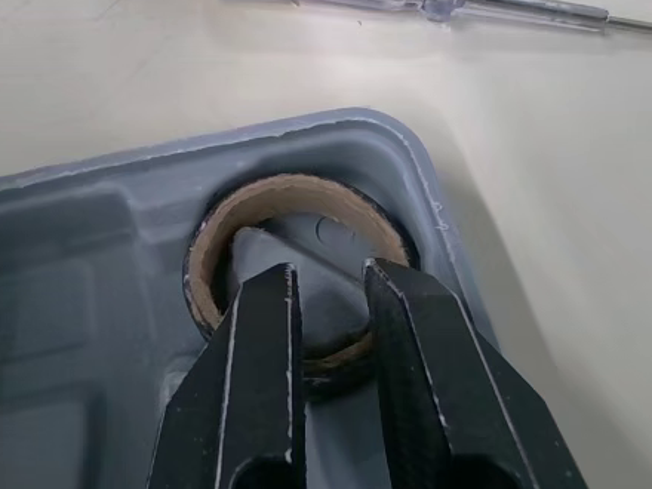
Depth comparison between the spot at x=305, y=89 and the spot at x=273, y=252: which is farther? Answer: spot at x=305, y=89
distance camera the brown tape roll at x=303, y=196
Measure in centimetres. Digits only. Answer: 11.4
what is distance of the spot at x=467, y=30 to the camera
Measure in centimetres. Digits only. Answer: 14.4
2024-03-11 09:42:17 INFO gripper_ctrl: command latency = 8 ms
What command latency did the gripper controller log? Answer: The logged command latency was 8 ms.
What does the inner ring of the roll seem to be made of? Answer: It seems to be made of brown cardboard.
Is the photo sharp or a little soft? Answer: The photo is a little soft, with fine details slightly blurred.
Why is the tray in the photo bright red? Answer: The tray isn't red; it is a bluish grey.
